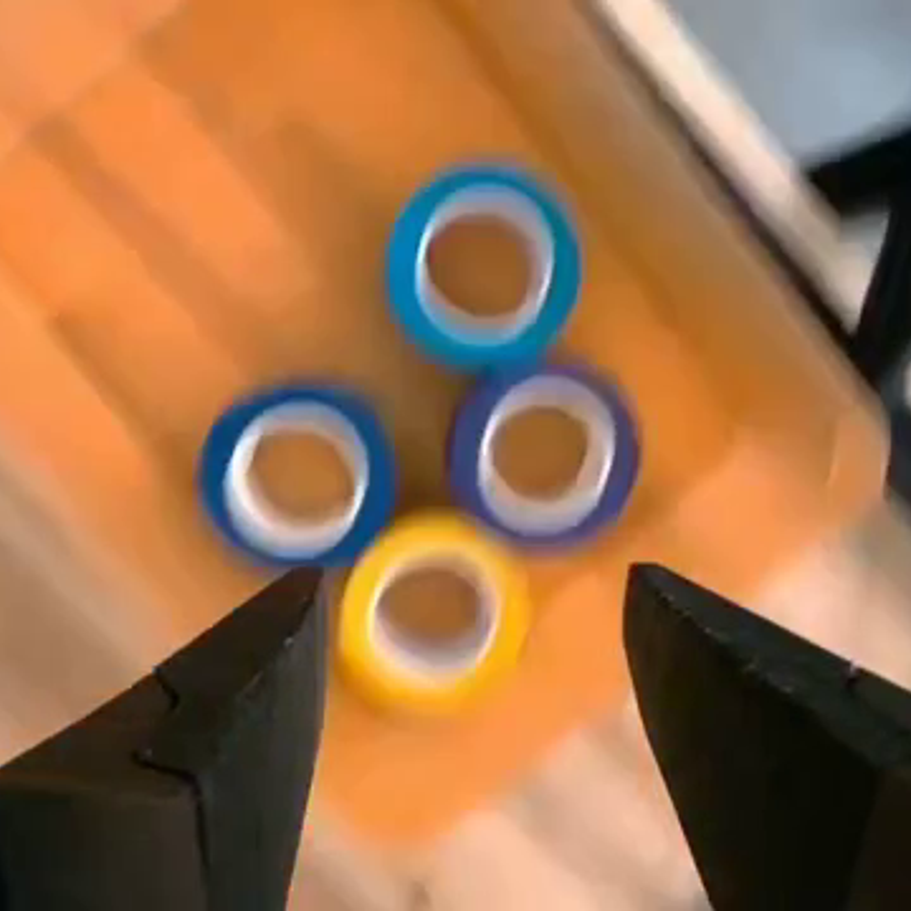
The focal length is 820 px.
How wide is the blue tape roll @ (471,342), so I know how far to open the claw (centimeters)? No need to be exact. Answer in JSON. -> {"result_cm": 6}
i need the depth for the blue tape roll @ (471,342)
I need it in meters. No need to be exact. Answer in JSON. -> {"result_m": 0.26}
